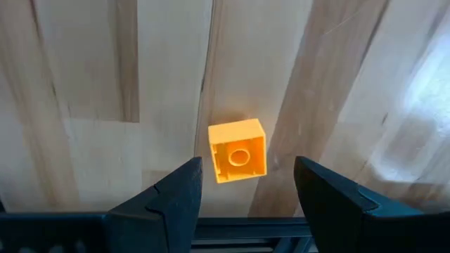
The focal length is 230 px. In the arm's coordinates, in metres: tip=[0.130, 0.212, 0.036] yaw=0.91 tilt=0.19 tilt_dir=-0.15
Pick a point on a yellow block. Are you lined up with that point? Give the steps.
Yellow block: pixel (238, 151)
Where the gripper would land: (242, 134)
Offset right in the picture ≈ -0.002 m
Offset up in the picture ≈ -0.012 m
Picture right, in the arm's axes = (cos(yaw), sin(yaw)) = (cos(0.91), sin(0.91)) = (0.614, 0.790)
Picture up, in the arm's axes = (-sin(yaw), cos(yaw)) = (-0.790, 0.614)
Move = offset right × picture right + offset up × picture up = -0.002 × (0.614, 0.790) + (-0.012) × (-0.790, 0.614) = (0.008, -0.009) m
Target = tip + move = (0.130, 0.212) + (0.008, -0.009) = (0.138, 0.203) m
Length of the move = √(0.008² + (-0.009)²) = 0.012 m
Lined up (within 0.02 m)? 0.012 < 0.02, so yes
